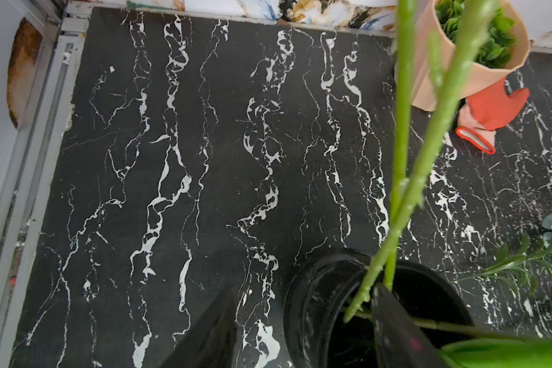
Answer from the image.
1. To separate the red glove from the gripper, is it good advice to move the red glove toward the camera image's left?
No
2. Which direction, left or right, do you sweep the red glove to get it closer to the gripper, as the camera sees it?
Left
